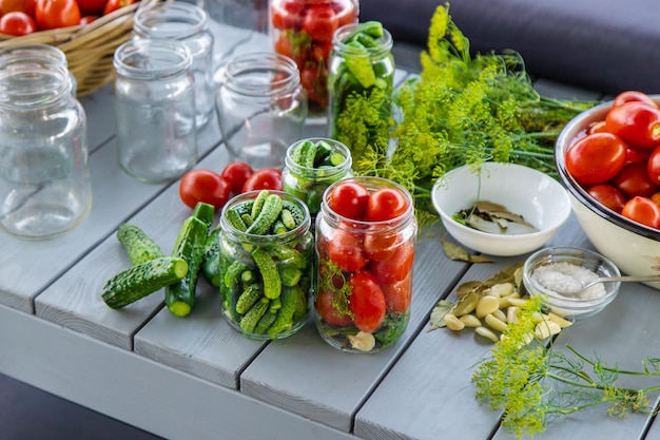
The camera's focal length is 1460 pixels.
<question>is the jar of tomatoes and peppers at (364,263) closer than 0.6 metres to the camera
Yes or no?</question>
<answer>No.</answer>
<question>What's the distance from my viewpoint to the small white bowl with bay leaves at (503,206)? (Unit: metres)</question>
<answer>About 1.660 metres from the camera.</answer>
